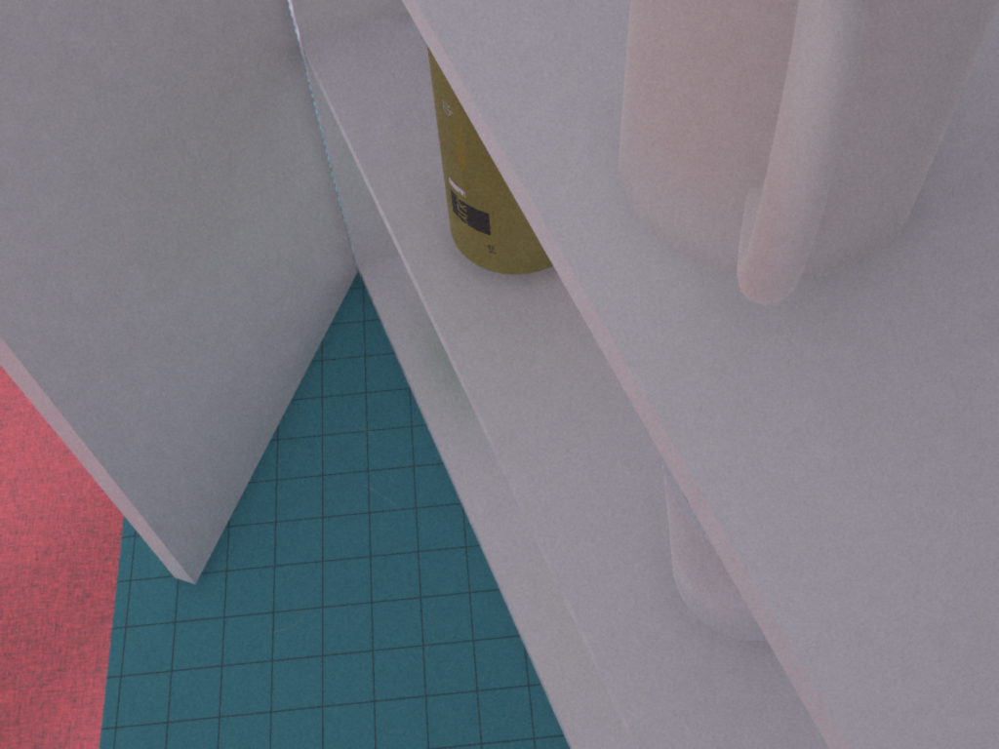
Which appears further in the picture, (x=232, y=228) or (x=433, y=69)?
(x=232, y=228)

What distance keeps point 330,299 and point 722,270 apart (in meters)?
0.51

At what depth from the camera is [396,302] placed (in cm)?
73.2

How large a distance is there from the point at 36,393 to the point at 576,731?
325 mm

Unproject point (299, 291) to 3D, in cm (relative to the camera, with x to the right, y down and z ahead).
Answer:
(-12.5, -5.2, 67.0)

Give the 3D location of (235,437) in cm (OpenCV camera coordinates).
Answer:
(-15.7, 3.7, 63.7)

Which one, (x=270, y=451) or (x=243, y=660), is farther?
(x=270, y=451)

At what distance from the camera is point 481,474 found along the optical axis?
660mm

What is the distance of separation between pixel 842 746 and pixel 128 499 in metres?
0.43

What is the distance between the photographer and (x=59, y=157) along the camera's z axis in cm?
41.8

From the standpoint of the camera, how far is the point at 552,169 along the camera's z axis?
0.834 ft

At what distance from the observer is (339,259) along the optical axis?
0.72m

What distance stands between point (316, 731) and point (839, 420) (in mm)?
454

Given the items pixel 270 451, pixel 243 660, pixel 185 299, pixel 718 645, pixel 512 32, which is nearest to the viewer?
pixel 512 32

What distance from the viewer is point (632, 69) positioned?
0.721 ft

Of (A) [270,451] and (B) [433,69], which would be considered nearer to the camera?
(B) [433,69]

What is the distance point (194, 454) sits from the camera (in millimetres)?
593

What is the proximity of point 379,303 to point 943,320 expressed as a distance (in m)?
0.54

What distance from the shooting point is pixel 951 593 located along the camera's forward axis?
19.5cm

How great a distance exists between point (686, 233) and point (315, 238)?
1.541 feet

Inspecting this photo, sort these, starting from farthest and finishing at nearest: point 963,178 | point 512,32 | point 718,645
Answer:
point 718,645
point 512,32
point 963,178

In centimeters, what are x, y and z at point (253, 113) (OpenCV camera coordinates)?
(-12.8, -13.5, 55.5)

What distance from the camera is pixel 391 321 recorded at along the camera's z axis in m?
0.72
